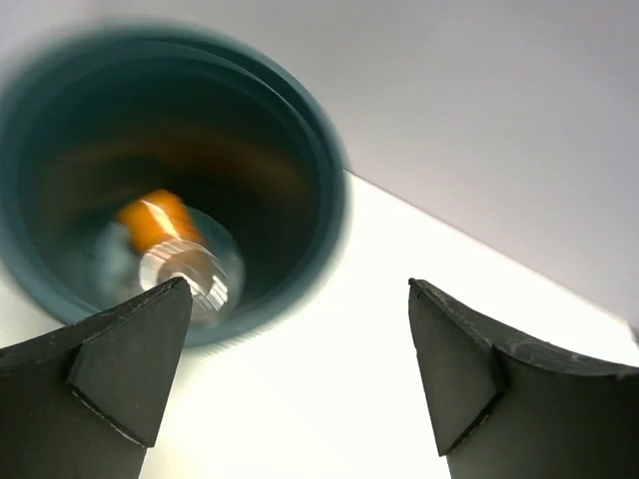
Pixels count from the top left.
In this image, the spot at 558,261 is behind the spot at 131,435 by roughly 53.4 cm.
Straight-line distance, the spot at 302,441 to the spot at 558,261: 49.7 cm.
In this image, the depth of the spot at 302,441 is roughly 44.9 cm.
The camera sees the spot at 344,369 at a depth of 49.6 cm.
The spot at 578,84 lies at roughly 38.4 cm from the camera.
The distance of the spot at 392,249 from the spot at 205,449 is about 35.8 cm.
